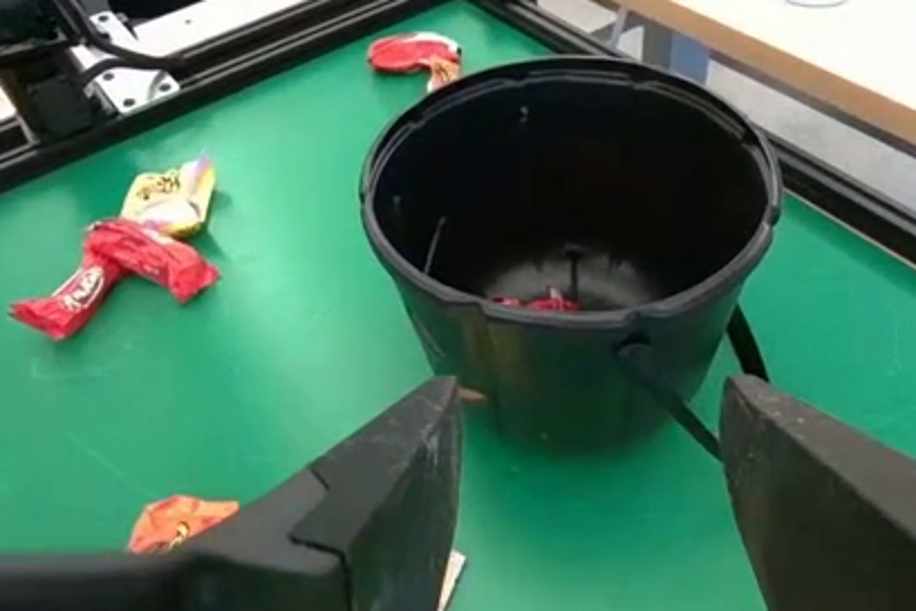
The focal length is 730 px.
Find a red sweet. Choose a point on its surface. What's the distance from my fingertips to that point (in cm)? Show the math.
Where the fingertips would meet: pixel (594, 414), depth ~ 10.9 cm
Red sweet: pixel (151, 254), depth ~ 45.7 cm
Ahead = object depth - fingertip depth = 45.7 - 10.9 = 34.8 cm
Right of the fingertips ~ -24.5 cm
Down from the fingertips ~ -4.2 cm
Straight-line distance = sqrt(ahead**2 + right**2 + down**2) = sqrt(34.8**2 + (-24.5)**2 + (-4.2)**2) = 42.8 cm
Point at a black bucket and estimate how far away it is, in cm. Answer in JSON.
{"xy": [574, 180], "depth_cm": 40.8}
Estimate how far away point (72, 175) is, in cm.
55.4
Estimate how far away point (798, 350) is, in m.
0.401
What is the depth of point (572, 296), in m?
0.430
